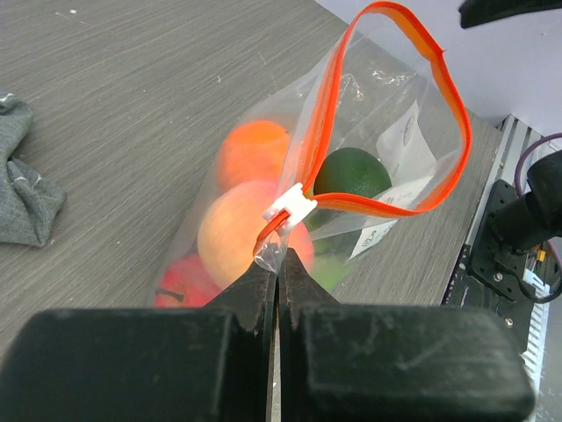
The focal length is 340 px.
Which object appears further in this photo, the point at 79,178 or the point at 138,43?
the point at 138,43

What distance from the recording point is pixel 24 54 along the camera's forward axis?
395 millimetres

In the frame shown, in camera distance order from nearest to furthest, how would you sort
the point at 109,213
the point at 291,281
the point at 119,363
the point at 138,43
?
1. the point at 119,363
2. the point at 291,281
3. the point at 109,213
4. the point at 138,43

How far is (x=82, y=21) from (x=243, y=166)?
376mm

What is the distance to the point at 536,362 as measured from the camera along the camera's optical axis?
0.389 meters

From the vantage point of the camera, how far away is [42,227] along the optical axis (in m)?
0.289

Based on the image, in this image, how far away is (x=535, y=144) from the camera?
1.857 ft

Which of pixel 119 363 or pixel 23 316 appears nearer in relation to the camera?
pixel 119 363

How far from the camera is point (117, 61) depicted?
432 millimetres

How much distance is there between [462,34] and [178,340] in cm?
74.4

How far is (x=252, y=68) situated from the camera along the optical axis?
0.503 meters

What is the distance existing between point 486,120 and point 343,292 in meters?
0.550

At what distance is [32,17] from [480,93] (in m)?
0.736

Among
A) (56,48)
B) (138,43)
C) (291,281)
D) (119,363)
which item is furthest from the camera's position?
(138,43)

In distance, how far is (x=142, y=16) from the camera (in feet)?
1.606

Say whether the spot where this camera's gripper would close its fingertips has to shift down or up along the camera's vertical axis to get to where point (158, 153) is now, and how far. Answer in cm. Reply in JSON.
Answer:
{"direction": "up", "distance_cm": 8.3}

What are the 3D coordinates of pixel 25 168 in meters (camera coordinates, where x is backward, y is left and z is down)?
(-0.315, 0.237, -0.041)

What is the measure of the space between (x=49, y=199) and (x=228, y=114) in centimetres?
22.9

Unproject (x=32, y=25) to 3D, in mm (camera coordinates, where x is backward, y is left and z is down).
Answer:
(-421, 307, -231)

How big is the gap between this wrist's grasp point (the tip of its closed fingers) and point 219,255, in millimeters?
58

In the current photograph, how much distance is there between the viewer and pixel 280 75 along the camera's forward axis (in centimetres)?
51.4

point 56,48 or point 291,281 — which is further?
point 56,48

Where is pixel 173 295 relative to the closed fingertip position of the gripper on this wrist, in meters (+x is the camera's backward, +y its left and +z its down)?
(-0.143, 0.089, 0.054)

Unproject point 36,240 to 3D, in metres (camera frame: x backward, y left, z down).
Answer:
(-0.283, 0.203, 0.023)

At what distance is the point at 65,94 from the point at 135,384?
44.8cm

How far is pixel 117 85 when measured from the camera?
1.353 feet

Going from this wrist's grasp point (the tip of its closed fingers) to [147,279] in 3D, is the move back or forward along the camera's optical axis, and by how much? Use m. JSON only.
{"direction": "forward", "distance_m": 0.161}
